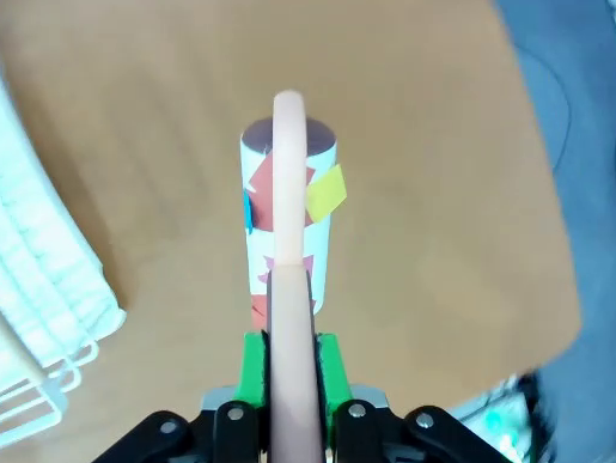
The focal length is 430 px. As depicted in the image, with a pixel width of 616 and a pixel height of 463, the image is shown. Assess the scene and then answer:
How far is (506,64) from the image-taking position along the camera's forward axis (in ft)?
1.015

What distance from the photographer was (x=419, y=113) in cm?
32.4

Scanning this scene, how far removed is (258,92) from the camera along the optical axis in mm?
316

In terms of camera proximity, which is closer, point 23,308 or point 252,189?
point 252,189

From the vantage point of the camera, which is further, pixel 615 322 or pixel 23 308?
pixel 615 322

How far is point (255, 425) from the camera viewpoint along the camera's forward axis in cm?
9.7

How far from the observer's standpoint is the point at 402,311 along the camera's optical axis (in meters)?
0.391

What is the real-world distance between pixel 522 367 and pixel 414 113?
307 millimetres

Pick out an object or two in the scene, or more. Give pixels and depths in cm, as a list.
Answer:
- roll [285,205]: 15.5 cm

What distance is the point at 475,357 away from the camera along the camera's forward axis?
41.5 cm

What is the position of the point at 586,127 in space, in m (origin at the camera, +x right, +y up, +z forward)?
(0.782, 0.298, 1.024)

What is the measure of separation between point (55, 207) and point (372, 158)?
269mm

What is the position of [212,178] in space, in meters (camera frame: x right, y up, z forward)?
(-0.076, 0.042, 0.339)

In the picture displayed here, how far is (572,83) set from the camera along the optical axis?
3.213ft

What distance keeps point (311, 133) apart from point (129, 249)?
0.833 feet

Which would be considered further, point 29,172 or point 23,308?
point 23,308

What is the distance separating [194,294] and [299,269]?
243 mm

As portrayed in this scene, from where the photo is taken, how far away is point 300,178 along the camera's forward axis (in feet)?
0.503
